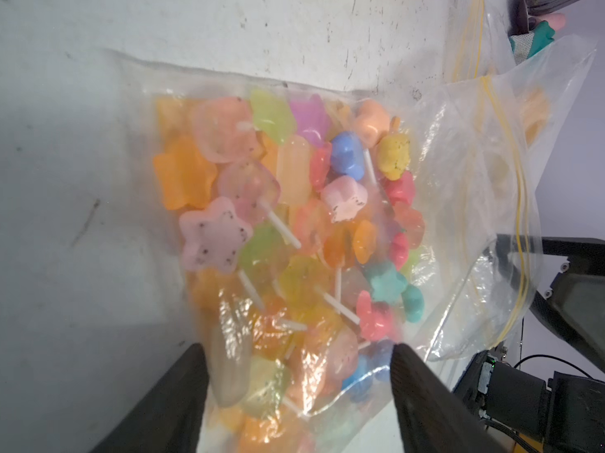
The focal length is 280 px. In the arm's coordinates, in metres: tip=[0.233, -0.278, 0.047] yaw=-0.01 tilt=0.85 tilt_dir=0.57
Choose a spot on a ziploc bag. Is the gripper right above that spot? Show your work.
Ziploc bag: pixel (336, 207)
Where the gripper would land: (272, 340)
Offset right in the picture ≈ 0.035 m
Offset up in the picture ≈ 0.047 m
Picture right, in the arm's axes = (cos(yaw), sin(yaw)) = (cos(-0.01), sin(-0.01)) = (1.000, -0.010)
Picture up, in the arm's axes = (-sin(yaw), cos(yaw)) = (0.010, 1.000)
Move = offset right × picture right + offset up × picture up = 0.035 × (1.000, -0.010) + 0.047 × (0.010, 1.000) = (0.035, 0.047) m
Target = tip + move = (0.233, -0.278) + (0.035, 0.047) = (0.268, -0.231) m
Distance to move = √(0.035² + 0.047²) = 0.059 m
Lined up (within 0.02 m)? 0.059 ≥ 0.02, so no
